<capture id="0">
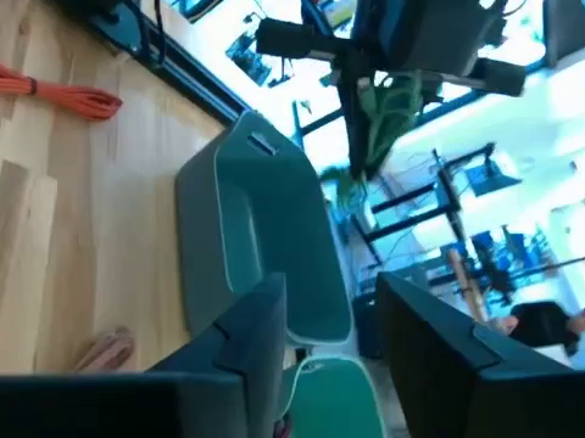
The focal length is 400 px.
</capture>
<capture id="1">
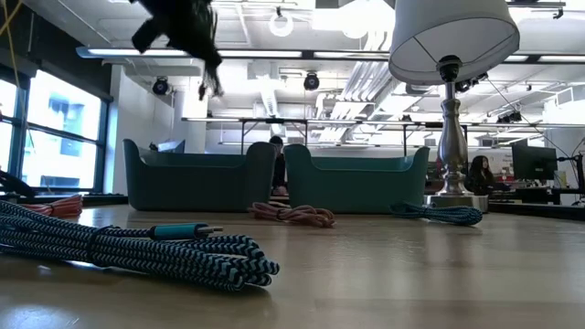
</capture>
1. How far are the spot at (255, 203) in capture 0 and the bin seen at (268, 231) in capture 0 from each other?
0.049 m
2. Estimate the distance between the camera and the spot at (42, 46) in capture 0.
0.386 m
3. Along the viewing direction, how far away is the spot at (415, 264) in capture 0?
3.175 m
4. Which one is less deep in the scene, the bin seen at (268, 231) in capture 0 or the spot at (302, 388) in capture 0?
The spot at (302, 388) in capture 0
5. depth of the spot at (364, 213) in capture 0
3.623 m
